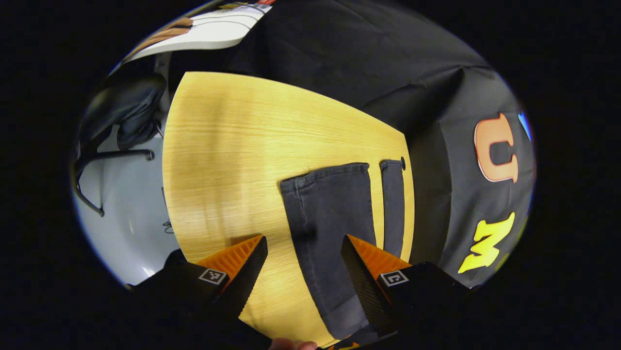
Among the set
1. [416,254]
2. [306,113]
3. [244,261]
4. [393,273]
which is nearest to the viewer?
[393,273]

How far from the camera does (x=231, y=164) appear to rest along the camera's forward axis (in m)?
0.135

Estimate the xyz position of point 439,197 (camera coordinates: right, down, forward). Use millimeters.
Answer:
(571, 93, 504)

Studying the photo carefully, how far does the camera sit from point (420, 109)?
50.1 centimetres

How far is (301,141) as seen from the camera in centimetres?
19.1

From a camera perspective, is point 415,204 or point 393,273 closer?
point 393,273

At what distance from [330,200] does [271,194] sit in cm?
8.5

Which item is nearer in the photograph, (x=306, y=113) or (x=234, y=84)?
(x=234, y=84)

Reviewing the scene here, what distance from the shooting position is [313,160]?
201 millimetres

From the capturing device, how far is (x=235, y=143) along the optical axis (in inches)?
5.44

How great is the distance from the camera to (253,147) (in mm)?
151

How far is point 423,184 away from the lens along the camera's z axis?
56.4 centimetres

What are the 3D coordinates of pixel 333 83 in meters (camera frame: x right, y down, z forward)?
(0.107, -0.492, 0.580)

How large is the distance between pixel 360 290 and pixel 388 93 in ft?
2.510

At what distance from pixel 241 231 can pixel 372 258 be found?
12.0cm

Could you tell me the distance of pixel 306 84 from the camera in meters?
0.619

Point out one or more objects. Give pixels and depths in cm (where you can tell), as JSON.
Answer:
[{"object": "jeans", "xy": [330, 218]}, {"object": "cuffs", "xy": [325, 175], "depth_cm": 20.7}]

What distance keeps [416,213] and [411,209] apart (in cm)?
10.0
